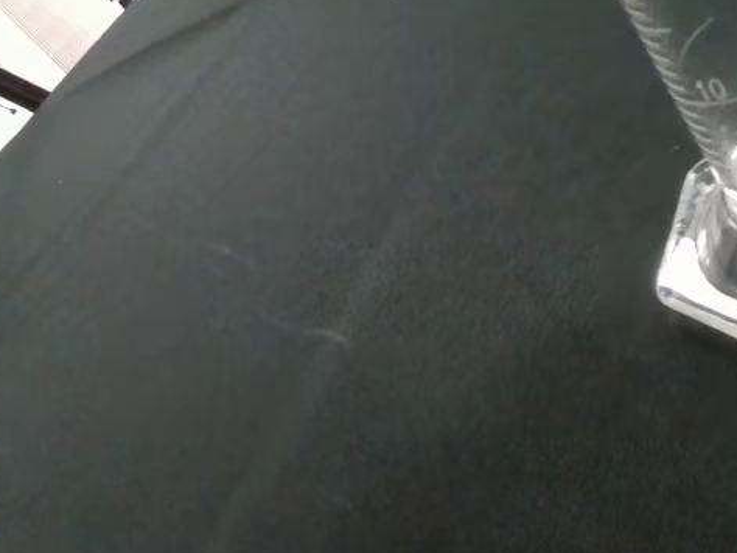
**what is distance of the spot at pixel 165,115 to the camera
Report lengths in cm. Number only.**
49.4

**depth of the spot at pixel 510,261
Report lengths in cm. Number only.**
22.7

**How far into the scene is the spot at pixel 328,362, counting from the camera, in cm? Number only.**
24.6

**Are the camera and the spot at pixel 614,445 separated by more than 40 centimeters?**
nope

